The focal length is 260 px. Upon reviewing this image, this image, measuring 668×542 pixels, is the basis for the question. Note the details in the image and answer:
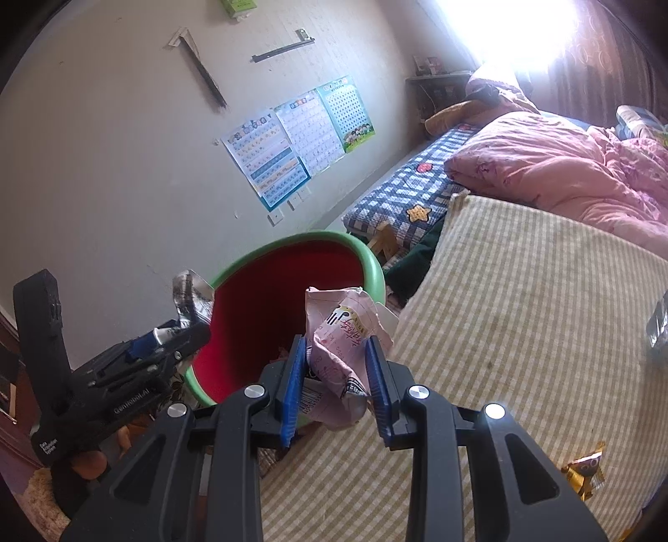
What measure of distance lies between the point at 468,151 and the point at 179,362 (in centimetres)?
100.8

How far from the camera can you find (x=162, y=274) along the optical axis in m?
1.226

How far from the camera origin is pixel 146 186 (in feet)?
3.295

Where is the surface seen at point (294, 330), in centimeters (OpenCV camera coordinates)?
(-6.0, 7.6, 39.5)

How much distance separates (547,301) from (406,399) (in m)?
0.210

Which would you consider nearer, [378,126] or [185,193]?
[185,193]

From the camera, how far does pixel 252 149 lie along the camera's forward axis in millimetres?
1322

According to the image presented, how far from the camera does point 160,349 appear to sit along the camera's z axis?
5.43 inches

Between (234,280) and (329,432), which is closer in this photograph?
(329,432)

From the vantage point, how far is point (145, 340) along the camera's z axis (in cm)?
17.6

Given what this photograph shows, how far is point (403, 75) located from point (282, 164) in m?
1.637

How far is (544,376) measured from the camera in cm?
14.4

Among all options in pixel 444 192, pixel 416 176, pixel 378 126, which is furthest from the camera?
pixel 378 126

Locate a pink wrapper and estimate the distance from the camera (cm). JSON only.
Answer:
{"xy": [342, 341], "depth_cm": 11.0}

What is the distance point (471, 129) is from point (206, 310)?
1.589m

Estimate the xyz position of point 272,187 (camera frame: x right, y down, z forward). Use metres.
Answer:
(-0.373, -0.585, 1.501)

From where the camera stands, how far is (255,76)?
1.117 metres

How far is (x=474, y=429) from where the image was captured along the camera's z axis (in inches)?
2.40
